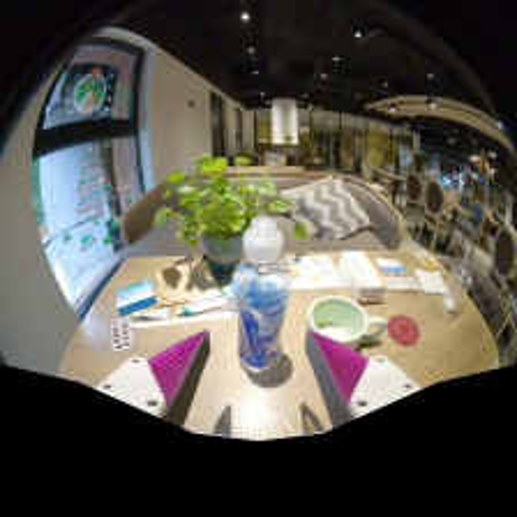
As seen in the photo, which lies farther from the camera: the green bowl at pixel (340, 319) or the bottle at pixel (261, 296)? green bowl
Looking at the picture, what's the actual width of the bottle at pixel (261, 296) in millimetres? 59
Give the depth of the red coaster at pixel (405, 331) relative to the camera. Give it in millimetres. 329
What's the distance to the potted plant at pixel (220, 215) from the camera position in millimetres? 427
